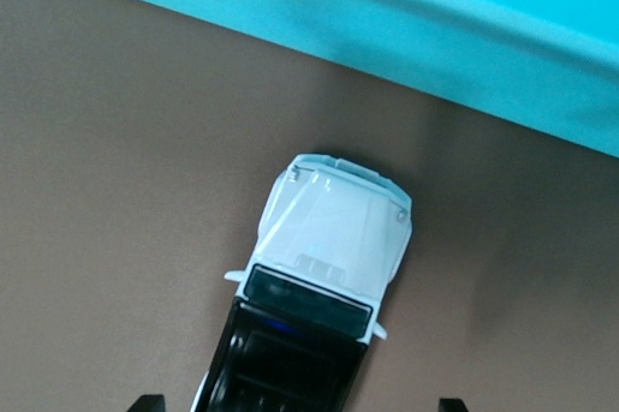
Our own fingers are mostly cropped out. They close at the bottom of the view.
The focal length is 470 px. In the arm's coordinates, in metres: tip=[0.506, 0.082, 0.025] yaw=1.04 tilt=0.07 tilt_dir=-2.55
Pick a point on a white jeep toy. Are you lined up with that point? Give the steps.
White jeep toy: at (298, 369)
Where the gripper would land: (306, 407)
Error right in the picture ≈ -0.001 m
Error up in the picture ≈ 0.018 m
Picture right, in the arm's axes = (cos(yaw), sin(yaw)) = (cos(1.04), sin(1.04)) = (0.506, 0.862)
Picture up, in the arm's axes = (-sin(yaw), cos(yaw)) = (-0.862, 0.506)
Move = error right × picture right + error up × picture up = -0.001 × (0.506, 0.862) + 0.018 × (-0.862, 0.506) = (-0.016, 0.008) m
Goal = tip + move = (0.506, 0.082) + (-0.016, 0.008) = (0.490, 0.090) m
Distance to move = √((-0.016)² + 0.008²) = 0.018 m
Lined up (within 0.02 m)? 0.018 < 0.02, so yes
